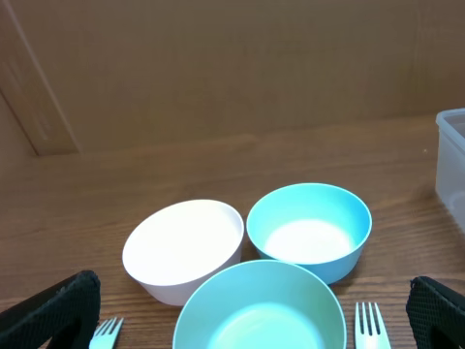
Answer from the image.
> Which way should the wrist shift in the image, right or left, to go from hovering above the teal cup at x=263, y=305 to hovering above the fork at x=377, y=333?
[A] left
[B] right
B
> Which way would you flick the fork at x=377, y=333, right or left from the camera's view, to shrink its gap to the teal cup at x=263, y=305?
[A] left
[B] right
A
